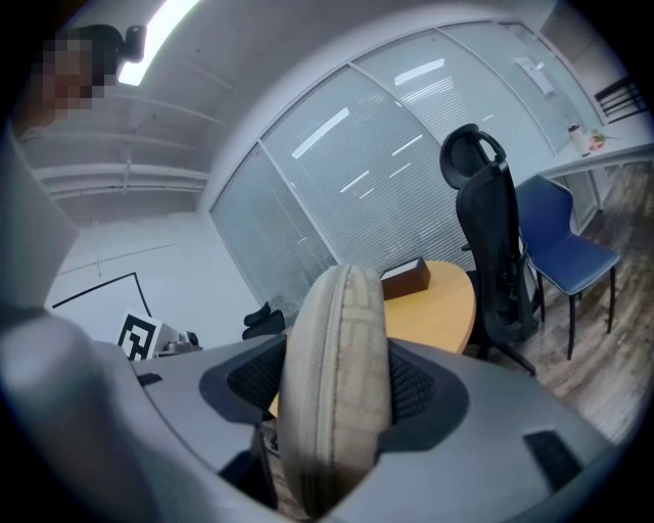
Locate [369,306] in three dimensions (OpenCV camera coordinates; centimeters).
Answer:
(2.2, 2.5, 8.4)

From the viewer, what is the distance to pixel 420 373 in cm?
5.1

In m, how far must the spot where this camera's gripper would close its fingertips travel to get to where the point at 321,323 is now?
0.037

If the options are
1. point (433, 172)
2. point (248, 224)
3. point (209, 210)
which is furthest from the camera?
point (209, 210)

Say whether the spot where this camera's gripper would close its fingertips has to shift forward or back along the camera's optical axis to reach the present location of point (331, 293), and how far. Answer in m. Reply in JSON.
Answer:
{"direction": "back", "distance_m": 0.018}

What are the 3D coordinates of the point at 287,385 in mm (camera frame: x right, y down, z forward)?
(-22, 62, 64)

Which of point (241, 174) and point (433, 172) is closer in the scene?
point (433, 172)

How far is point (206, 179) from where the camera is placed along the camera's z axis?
1.476 metres

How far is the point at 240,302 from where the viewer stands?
1.513m

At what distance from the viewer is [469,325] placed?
25.8 centimetres

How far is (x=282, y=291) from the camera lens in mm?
1486

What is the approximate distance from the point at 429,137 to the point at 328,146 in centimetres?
72.8

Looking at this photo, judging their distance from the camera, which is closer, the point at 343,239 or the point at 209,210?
the point at 343,239

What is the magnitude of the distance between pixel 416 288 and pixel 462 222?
298 millimetres

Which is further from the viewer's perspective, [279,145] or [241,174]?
[241,174]

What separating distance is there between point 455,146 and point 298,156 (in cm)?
113.0

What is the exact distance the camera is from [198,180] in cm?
143.3

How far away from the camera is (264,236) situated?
140.4cm

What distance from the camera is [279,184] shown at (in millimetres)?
1222

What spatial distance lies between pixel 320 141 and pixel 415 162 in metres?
0.721

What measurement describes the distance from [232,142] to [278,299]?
179.5 cm

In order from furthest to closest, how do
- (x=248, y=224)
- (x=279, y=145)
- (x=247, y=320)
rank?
1. (x=248, y=224)
2. (x=247, y=320)
3. (x=279, y=145)

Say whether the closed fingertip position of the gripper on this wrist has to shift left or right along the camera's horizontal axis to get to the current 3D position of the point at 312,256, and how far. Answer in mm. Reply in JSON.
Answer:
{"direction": "left", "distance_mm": 151}

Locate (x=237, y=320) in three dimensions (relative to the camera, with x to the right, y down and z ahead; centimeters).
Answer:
(-97.6, 60.6, 141.7)

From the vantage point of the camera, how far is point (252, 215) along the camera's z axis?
4.564 feet

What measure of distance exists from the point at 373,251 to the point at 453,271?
63.2cm

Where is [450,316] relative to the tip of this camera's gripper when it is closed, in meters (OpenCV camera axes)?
(0.308, 0.083, 0.216)
